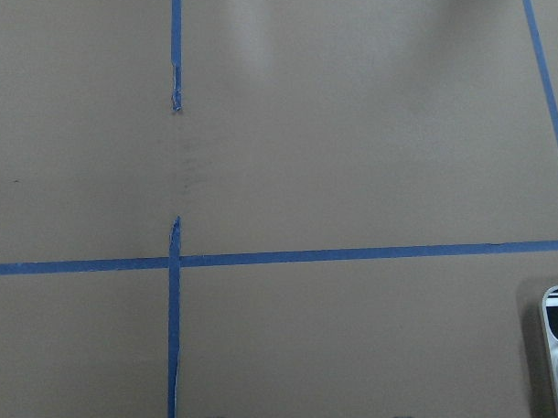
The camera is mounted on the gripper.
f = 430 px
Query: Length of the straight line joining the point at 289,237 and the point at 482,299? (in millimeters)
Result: I get 190mm.
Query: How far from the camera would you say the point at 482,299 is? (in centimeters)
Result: About 40cm from the camera.
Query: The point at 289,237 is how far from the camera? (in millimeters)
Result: 399mm from the camera.
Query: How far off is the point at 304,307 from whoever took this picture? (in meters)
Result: About 0.38m from the camera.
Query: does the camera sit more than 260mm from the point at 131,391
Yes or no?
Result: yes
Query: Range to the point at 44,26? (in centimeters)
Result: Looks like 43cm.
